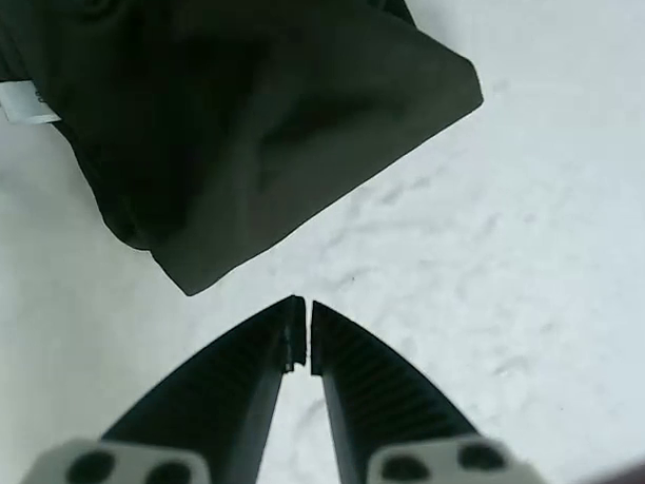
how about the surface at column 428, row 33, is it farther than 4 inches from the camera Yes
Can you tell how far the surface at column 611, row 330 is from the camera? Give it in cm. Approx. 25 centimeters
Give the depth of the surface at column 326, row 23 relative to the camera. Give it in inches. Approx. 8 inches
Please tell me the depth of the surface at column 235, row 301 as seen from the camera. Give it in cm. Approx. 23 centimeters
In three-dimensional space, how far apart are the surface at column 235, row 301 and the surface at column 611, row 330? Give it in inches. Approx. 8 inches
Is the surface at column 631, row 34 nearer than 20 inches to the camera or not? Yes
